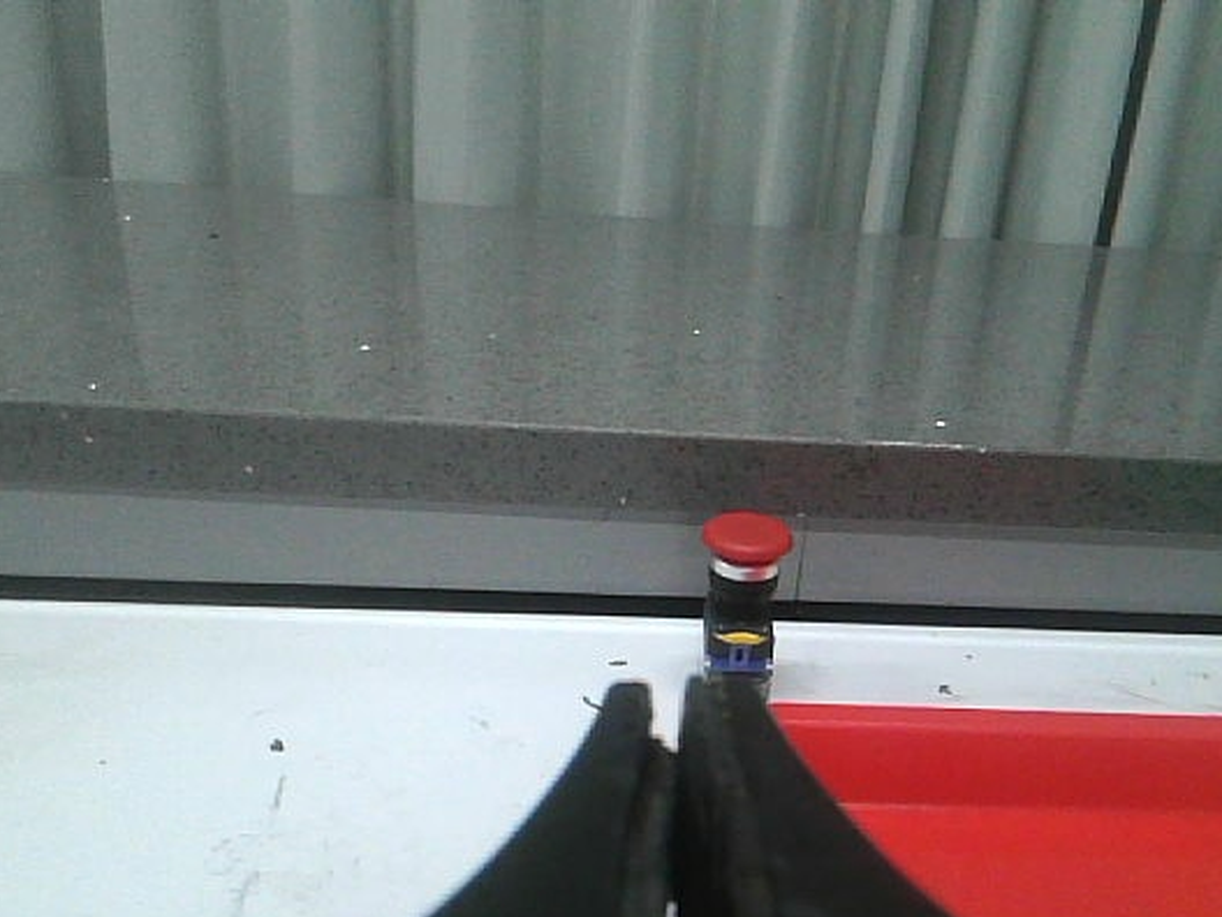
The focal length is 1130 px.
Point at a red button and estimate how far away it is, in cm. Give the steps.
Location: (744, 538)
Opposite edges: (702, 538), (792, 538)
Size in pixels = 792 - 702 = 90 px
Real size ≈ 3.7 cm
Distance = focal length × real size / size in pixels = 1130 × 3.7 / 90 = 46.5 cm
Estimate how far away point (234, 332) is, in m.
0.621
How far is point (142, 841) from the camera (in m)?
0.383
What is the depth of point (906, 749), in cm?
42.4
